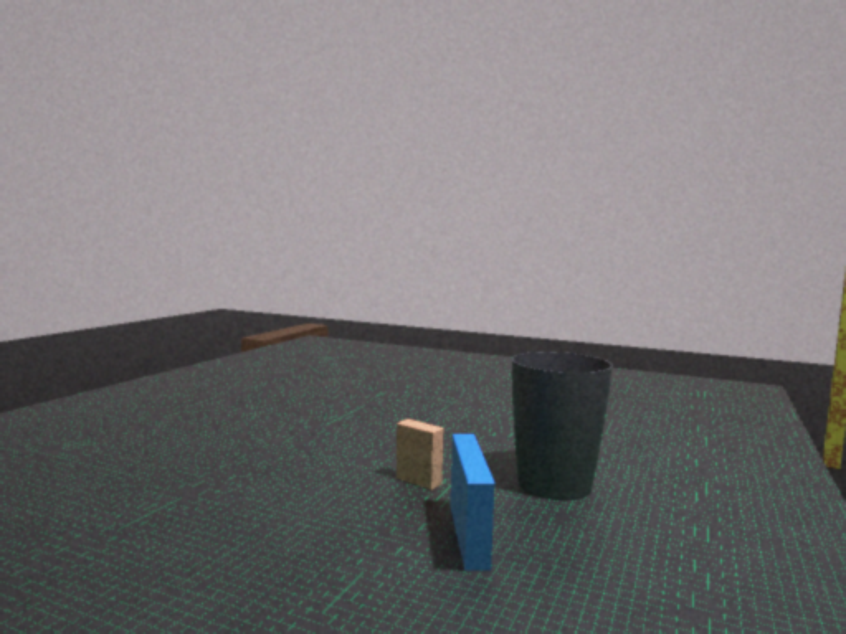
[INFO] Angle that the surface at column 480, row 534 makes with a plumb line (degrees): 0 degrees
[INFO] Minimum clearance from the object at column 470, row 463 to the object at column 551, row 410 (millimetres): 58 mm
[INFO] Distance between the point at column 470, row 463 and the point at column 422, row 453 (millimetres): 124 mm
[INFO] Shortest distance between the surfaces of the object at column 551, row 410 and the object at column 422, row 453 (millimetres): 70 mm
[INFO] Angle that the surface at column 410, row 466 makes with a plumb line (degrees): 0 degrees
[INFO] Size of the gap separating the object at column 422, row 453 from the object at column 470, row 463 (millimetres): 39 mm
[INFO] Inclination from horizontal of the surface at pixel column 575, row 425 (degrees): 85 degrees
